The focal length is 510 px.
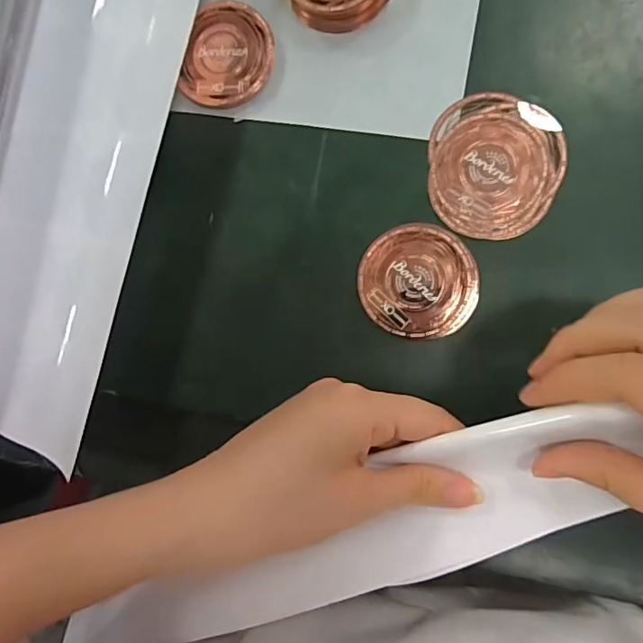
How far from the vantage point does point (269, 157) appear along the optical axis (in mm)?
298

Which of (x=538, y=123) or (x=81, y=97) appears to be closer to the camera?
(x=538, y=123)

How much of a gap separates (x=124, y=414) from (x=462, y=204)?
22.8 cm

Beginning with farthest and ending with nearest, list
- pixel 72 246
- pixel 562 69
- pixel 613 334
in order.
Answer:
1. pixel 72 246
2. pixel 562 69
3. pixel 613 334

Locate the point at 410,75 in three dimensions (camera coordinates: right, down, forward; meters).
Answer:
(0.050, -0.139, 0.288)

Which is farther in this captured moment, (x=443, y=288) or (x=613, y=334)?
(x=443, y=288)

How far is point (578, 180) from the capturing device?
0.896ft

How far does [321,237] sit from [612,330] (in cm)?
15.7

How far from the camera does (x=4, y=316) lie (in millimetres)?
314

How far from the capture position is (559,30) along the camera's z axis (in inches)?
10.80

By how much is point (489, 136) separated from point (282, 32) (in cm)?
13.3

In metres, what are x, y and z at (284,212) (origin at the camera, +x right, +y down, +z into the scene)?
(-0.022, -0.063, 0.295)

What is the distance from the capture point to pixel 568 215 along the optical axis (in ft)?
0.90

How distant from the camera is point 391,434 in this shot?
214 millimetres

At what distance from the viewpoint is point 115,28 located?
0.31m

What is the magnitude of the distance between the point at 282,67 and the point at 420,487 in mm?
241

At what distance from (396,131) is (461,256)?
8.0cm

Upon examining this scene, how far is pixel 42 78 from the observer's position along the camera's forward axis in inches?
12.20

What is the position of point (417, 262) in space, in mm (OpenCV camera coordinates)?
(52, -32, 280)

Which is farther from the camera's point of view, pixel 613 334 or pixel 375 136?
pixel 375 136

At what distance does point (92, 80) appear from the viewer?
1.025 feet

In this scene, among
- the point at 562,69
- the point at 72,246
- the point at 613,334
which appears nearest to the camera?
the point at 613,334
